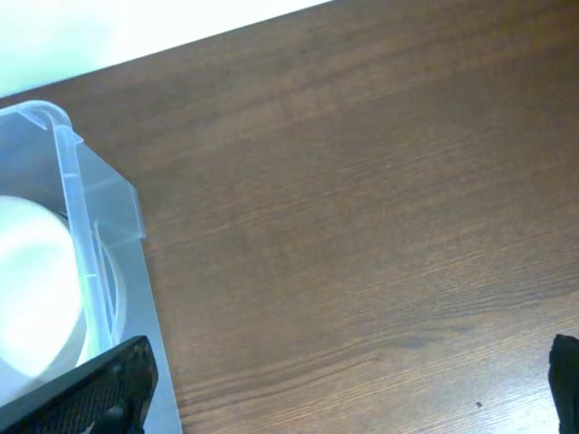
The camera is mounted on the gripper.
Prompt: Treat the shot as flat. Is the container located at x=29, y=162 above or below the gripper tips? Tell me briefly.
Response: The container located at x=29, y=162 appears above the gripper tips in the shot.

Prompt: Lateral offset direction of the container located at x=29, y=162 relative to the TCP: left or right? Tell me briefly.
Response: Left, judging by the image.

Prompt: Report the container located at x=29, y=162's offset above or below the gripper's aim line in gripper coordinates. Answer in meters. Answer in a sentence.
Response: Move 0.03 metres down.

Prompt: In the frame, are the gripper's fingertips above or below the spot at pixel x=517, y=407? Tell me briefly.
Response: In the frame, the gripper's fingertips are above the spot at pixel x=517, y=407.

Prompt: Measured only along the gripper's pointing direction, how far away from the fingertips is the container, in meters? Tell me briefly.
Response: The container: 0.26 metres.

